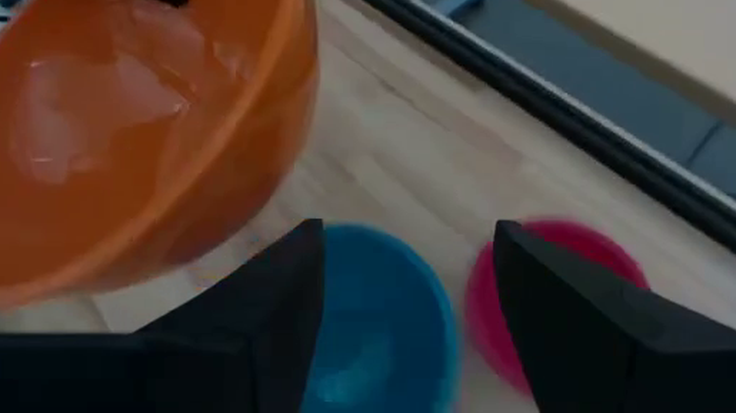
In this image, the depth of the pink bowl seen at (480,327) is roughly 11.5 inches.
For the fingers to line up with the pink bowl seen at (480,327), the hand should shift 2.4 inches to the right.
Looking through the camera, the blue bowl seen at (385,363) is about 13.0 inches away.
The approach-axis offset between the TCP and the orange bowl seen at (119,142) is 6.5 inches.
In my own camera frame, to point at the pink bowl seen at (480,327) I have to go down.
